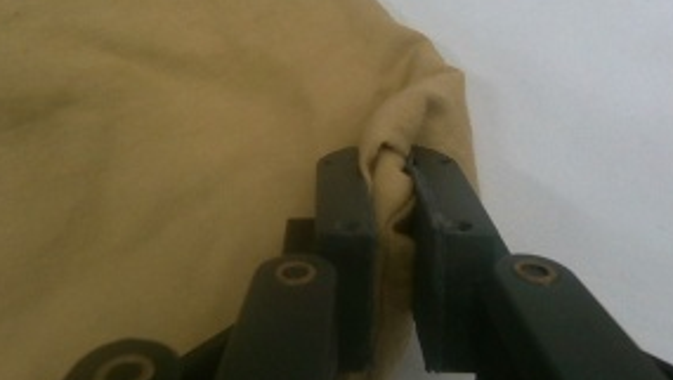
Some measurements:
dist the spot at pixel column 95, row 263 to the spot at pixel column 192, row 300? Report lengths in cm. 1.9 cm
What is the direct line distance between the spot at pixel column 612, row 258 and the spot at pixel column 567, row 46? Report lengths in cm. 5.4 cm
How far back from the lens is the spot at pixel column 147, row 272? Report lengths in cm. 8.7 cm
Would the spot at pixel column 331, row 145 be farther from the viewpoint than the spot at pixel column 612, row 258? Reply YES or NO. NO
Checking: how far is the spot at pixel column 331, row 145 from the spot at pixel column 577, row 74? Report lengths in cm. 7.2 cm
